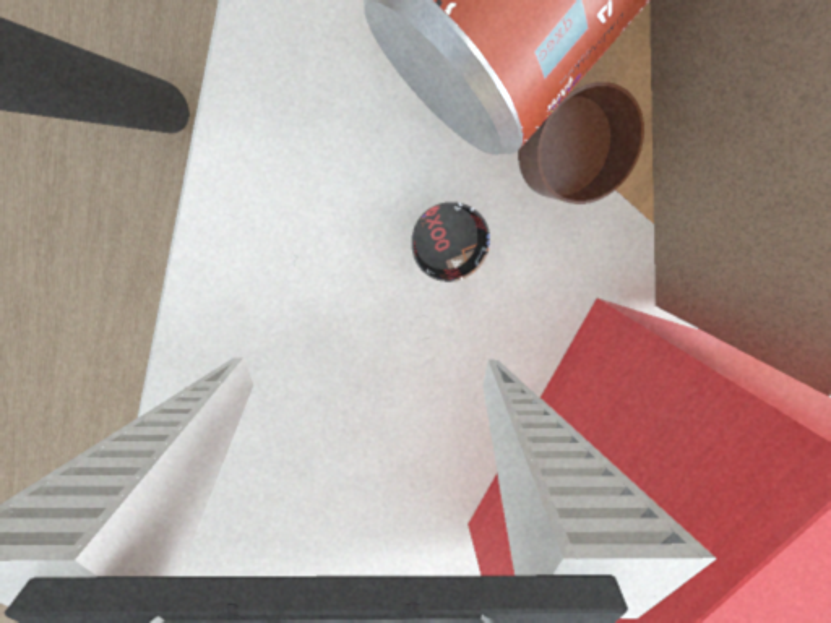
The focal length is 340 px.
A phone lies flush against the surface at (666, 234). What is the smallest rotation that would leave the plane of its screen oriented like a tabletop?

90°.

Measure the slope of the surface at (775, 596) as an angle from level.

0°.

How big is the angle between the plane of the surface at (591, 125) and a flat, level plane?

0°.

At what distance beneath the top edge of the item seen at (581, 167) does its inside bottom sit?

1.9 cm.

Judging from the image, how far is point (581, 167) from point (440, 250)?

7.4 cm.

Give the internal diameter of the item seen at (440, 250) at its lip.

3.3 cm.

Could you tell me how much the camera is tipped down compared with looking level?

65°.

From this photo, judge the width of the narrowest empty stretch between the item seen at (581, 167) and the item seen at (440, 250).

2.6 cm.

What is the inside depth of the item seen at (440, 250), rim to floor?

1.2 cm.

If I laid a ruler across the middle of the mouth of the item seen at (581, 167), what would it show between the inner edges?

4.1 cm.

